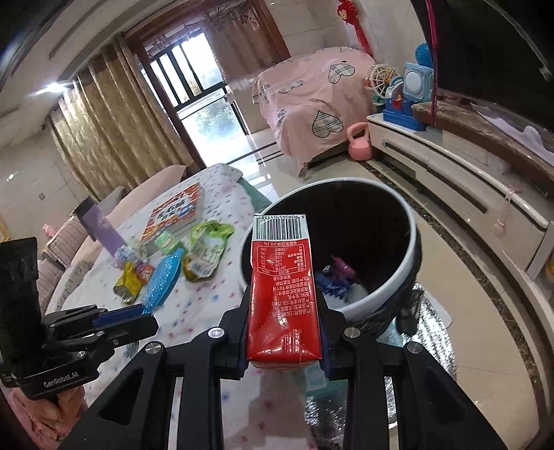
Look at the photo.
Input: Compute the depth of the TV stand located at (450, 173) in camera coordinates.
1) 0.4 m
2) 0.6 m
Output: 2) 0.6 m
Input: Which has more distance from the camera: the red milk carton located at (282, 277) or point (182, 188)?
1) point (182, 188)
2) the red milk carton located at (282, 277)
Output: 1) point (182, 188)
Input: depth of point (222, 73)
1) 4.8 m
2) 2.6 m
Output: 2) 2.6 m
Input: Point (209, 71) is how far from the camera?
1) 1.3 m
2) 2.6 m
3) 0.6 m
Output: 2) 2.6 m
